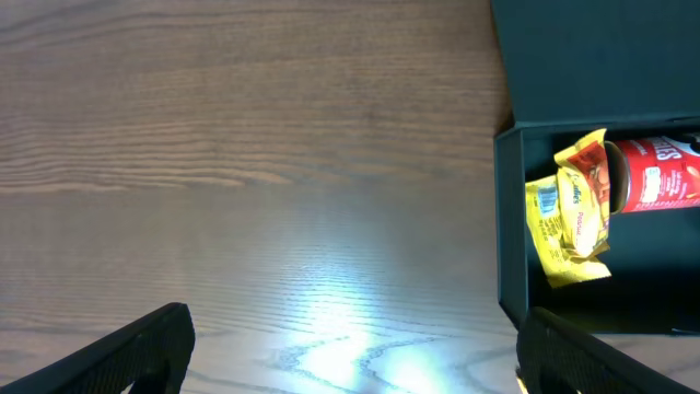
- tool tip to the container seen at (509,241) along axis: 22 cm
- L/R offset to the red can seen at (656,174): right: 25 cm
- left or right the container seen at (509,241): right
